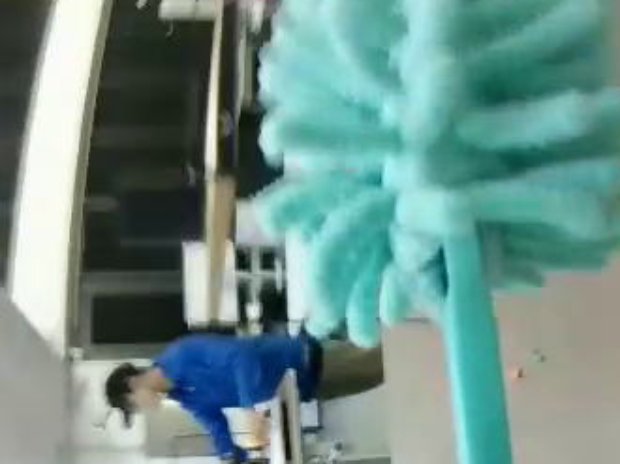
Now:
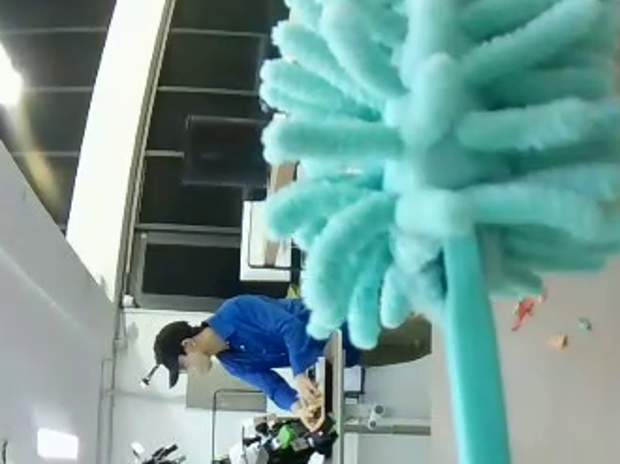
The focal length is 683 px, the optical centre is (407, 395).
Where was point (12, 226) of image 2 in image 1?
out of view
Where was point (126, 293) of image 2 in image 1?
[75, 346]
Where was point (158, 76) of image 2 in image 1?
[91, 129]
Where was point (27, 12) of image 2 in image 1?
out of view
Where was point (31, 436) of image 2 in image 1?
out of view
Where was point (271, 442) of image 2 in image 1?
out of view
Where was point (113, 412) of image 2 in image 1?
out of view
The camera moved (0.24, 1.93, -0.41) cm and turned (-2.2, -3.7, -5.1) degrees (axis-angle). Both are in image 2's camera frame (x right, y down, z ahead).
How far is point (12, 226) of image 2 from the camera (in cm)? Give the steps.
Same point in image 1: out of view, so can't triangulate
Estimated depth: about 318.5 cm
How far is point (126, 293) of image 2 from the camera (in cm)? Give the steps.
Same point in image 1: (75, 346)
Lens distortion: too large to triangulate
Estimated depth: about 580.1 cm
